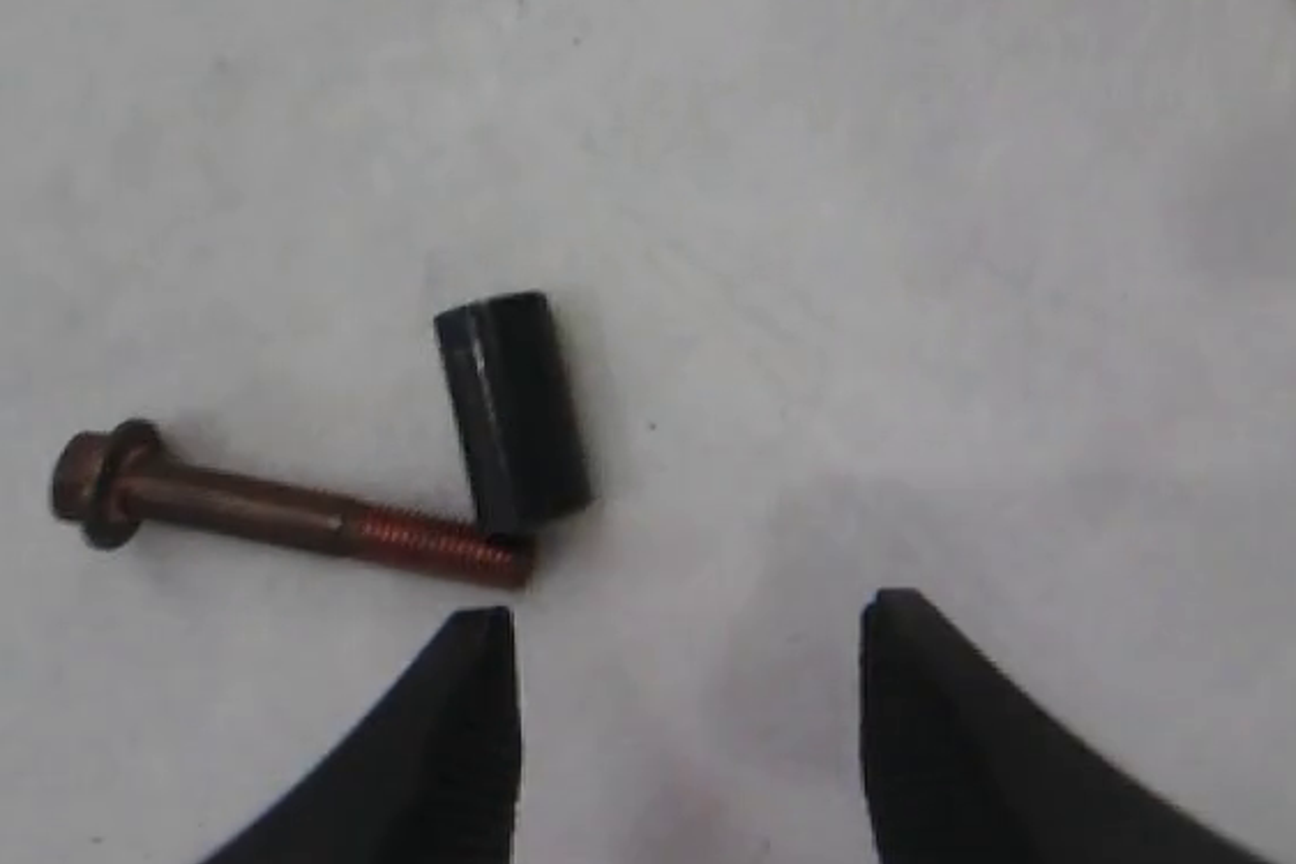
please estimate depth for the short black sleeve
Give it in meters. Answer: 0.163m.
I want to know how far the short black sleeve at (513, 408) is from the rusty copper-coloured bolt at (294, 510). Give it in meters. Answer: 0.039m.
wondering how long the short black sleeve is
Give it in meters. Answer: 0.034m.
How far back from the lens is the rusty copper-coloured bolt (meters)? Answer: 0.173m.
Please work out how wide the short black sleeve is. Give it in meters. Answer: 0.017m.
